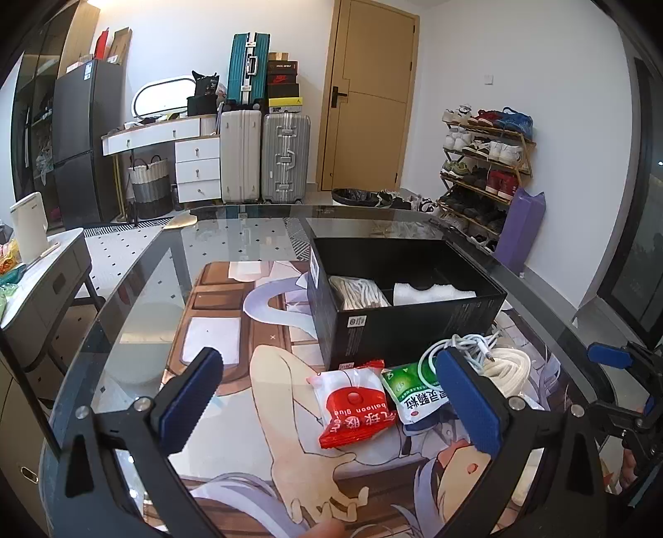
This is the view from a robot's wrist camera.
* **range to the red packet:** 15cm
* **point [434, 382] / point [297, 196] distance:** 183cm
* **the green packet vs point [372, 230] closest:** the green packet
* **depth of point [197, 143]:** 143cm
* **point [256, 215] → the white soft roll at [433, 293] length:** 40cm
